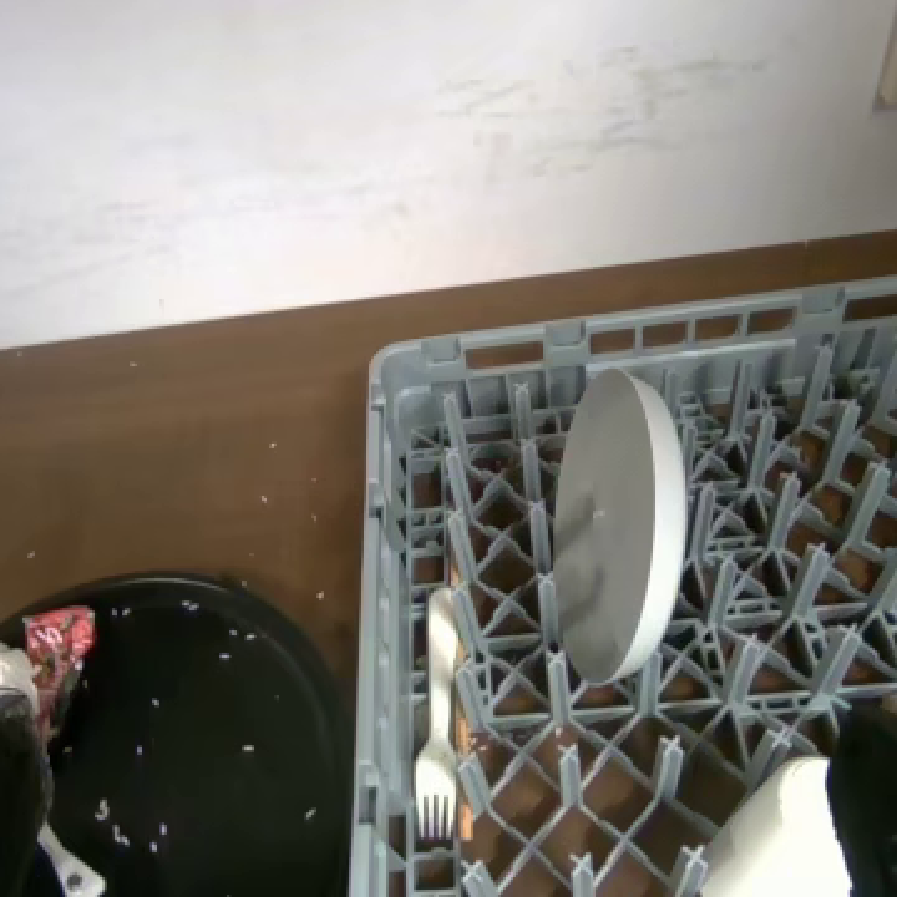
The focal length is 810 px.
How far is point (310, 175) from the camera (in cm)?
73.2
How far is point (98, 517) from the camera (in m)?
0.70
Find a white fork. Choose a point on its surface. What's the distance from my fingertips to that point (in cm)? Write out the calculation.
Where the fingertips would meet: pixel (424, 744), depth ≈ 9.5 cm
White fork: pixel (437, 761), depth ≈ 49.4 cm
Forward = object depth − fingertip depth = 49.4 − 9.5 = 39.9 cm
Right of the fingertips ≈ 0.7 cm
Down from the fingertips ≈ 15.7 cm
Total distance = √(forward² + right² + down²) = √(39.9² + 0.7² + 15.7²) = 42.9 cm
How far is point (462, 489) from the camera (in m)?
0.62
